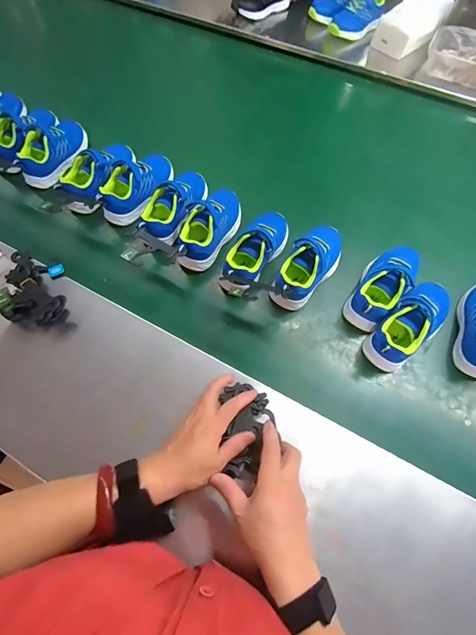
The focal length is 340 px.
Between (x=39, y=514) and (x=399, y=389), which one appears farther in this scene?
(x=399, y=389)

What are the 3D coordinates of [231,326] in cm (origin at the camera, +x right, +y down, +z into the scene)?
(-1.1, 1.6, 57.8)

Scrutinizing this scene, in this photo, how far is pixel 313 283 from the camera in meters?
0.514

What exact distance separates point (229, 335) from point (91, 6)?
1244 mm

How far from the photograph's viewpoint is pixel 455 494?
0.461 meters

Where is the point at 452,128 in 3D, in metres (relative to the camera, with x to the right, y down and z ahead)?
(0.488, -0.429, 0.764)

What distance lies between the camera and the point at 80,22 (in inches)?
43.78

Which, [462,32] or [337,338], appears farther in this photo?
[462,32]

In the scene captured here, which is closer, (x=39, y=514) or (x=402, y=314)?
(x=39, y=514)

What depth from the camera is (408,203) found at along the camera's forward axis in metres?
0.623

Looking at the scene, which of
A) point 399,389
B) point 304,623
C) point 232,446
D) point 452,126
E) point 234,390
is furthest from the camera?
point 452,126

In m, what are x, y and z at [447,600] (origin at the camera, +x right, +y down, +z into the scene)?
(0.255, 0.343, 0.408)

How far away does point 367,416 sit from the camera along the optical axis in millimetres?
493

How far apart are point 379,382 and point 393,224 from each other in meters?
0.303

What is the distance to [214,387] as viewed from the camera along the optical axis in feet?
1.372

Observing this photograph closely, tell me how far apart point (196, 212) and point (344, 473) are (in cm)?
47.6

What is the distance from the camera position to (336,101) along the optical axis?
798mm

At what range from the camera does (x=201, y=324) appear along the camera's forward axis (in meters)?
0.574

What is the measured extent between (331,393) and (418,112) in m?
0.710

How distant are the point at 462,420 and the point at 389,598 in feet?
0.822

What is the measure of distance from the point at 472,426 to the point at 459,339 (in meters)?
0.125

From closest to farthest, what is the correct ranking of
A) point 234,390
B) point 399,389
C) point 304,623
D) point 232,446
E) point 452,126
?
point 304,623 < point 232,446 < point 234,390 < point 399,389 < point 452,126

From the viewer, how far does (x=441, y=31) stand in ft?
2.525
